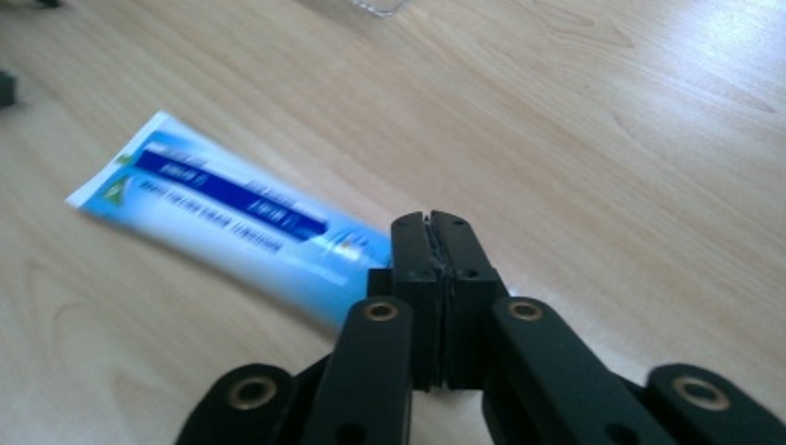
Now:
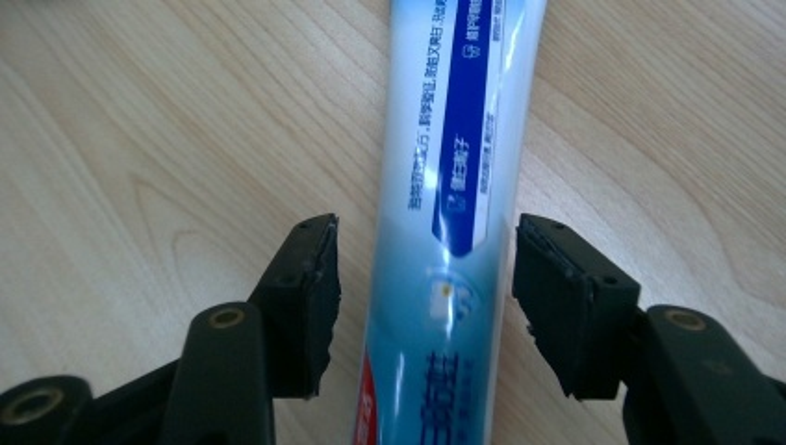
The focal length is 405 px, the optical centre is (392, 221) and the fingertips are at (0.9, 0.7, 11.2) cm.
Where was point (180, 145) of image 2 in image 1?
[79, 233]
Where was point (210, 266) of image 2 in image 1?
[89, 336]
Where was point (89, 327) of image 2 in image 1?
out of view
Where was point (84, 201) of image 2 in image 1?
out of view
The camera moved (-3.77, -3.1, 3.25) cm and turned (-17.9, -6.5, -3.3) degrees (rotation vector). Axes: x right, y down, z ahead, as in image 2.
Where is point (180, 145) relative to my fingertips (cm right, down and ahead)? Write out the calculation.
Same point in image 1: (79, 233)
Lens distortion: small
Without the rotation = (79, 233) rotated by (17.9, 6.5, 3.3) degrees = (138, 91)
Parallax in y = 91 - 145 = -54 px
Pixels from centre = 91 - 221 = -130 px
Depth = (focal length · move down - pixels from centre · move ahead) / parallax = (405 · (-3.1) - (-130) · 3.25) / (-54) = (-1255.5 - (-422.5)) / (-54) = -833 / (-54) = 15.4 cm
Right of the camera = (x - centre x) · depth / focal length = (180 - 392) · 15.4 / 405 = -8.1 cm
Down from the camera = (y - centre y) · depth / focal length = (145 - 221) · 15.4 / 405 = -2.9 cm
From the fingertips = (right, down, depth) - fingertips = (-8.1, -2.9, 15.4) - (0.9, 0.7, 11.2) = (-9.0, -3.6, 4.2) cm
Would closing now pinch that exact spot? no
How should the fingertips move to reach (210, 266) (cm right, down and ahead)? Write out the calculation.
Same point in image 1: (89, 336)
Lens distortion: small
Without the rotation = (89, 336) rotated by (17.9, 6.5, 3.3) degrees = (161, 189)
Parallax in y = 189 - 266 = -77 px
Pixels from centre = 189 - 221 = -32 px
Depth = (focal length · move down - pixels from centre · move ahead) / parallax = (405 · (-3.1) - (-32) · 3.25) / (-77) = (-1255.5 - (-104)) / (-77) = -1151.5 / (-77) = 15.0 cm
Right of the camera = (x - centre x) · depth / focal length = (210 - 392) · 15.0 / 405 = -6.7 cm
Down from the camera = (y - centre y) · depth / focal length = (266 - 221) · 15.0 / 405 = 1.7 cm
From the fingertips = (right, down, depth) - fingertips = (-6.7, 1.7, 15.0) - (0.9, 0.7, 11.2) = (-7.6, 1.0, 3.8) cm
Would closing now pinch that exact spot? no
